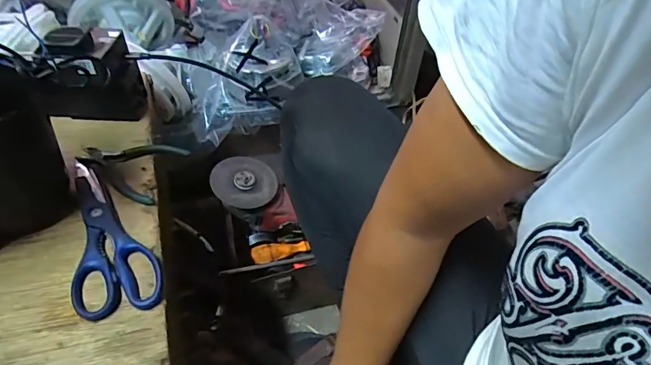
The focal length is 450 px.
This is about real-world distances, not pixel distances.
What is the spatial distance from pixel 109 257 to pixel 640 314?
16.05 inches

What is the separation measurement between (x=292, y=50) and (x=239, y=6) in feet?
0.356

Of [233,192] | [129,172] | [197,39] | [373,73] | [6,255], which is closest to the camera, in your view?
[6,255]

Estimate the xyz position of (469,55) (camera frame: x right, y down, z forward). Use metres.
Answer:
(0.075, -0.067, 0.233)

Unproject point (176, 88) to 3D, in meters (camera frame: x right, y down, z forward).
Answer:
(-0.232, -0.146, 0.692)

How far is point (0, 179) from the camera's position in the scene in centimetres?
39.4

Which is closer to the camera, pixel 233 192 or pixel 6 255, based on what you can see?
pixel 6 255

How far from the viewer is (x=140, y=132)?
1.770ft

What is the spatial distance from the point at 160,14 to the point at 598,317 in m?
0.754

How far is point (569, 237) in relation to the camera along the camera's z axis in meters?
0.192

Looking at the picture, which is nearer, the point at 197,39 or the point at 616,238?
the point at 616,238

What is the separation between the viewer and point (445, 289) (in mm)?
457

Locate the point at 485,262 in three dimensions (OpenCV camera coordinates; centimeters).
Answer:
(16.0, 8.0, 44.6)

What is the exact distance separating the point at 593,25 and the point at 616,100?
3.1cm

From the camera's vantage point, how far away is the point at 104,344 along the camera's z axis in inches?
14.30

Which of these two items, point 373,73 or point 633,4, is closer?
point 633,4

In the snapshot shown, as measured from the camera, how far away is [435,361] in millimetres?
446

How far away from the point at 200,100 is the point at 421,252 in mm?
494

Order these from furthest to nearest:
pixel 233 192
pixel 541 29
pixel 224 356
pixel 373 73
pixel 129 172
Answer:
pixel 373 73 → pixel 233 192 → pixel 224 356 → pixel 129 172 → pixel 541 29

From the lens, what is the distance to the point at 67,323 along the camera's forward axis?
373 millimetres

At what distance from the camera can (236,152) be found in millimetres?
800

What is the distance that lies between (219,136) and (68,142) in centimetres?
23.8

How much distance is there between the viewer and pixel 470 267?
0.451 metres
